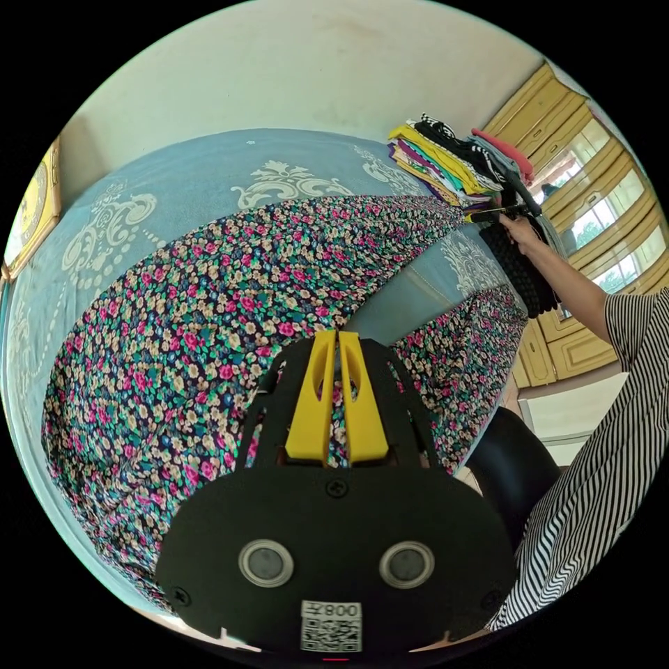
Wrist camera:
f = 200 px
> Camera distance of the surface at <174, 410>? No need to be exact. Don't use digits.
Two hundred thirty-seven millimetres
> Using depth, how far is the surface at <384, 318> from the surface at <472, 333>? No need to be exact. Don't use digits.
Three hundred seven millimetres
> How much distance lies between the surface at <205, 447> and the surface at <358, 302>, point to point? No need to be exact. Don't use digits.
Four hundred two millimetres
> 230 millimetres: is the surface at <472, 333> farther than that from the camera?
Yes
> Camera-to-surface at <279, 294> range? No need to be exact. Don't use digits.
Three hundred sixty-nine millimetres
